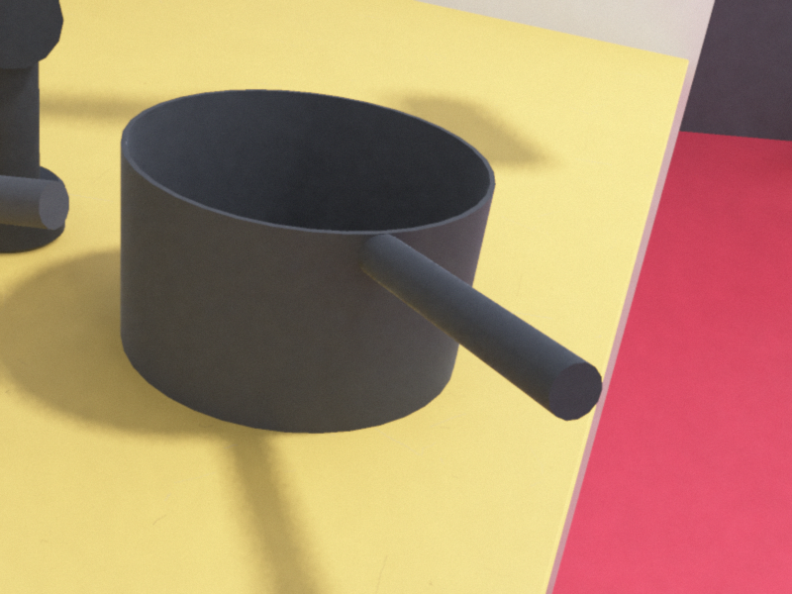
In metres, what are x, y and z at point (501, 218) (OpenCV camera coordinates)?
(0.080, -0.060, 0.854)

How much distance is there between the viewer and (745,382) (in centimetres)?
244.8

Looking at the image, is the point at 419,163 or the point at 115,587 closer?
the point at 115,587

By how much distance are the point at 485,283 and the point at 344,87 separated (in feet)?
1.29

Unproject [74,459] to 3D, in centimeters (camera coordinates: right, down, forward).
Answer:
(-15.1, 7.7, 53.0)

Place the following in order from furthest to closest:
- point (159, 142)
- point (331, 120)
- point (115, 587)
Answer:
point (331, 120) > point (159, 142) > point (115, 587)

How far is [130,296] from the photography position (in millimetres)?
590

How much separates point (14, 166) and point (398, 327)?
0.28 meters

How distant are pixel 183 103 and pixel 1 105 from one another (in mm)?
110

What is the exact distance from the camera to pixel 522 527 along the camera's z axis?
533 mm

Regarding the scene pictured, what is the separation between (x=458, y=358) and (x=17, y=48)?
310mm

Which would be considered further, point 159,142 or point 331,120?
point 331,120

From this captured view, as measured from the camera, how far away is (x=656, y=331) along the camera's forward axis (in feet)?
8.53

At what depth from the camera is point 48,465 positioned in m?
0.52

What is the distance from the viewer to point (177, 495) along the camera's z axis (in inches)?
20.40

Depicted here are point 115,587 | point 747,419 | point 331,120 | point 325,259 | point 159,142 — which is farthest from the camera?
point 747,419

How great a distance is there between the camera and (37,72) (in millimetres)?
673

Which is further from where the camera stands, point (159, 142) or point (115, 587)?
point (159, 142)

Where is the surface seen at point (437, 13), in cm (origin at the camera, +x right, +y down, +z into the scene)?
(5.1, -34.9, 138.5)

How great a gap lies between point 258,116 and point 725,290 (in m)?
2.35

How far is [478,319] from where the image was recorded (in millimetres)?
431

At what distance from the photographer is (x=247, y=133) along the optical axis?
69.0 centimetres

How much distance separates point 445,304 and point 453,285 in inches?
0.43
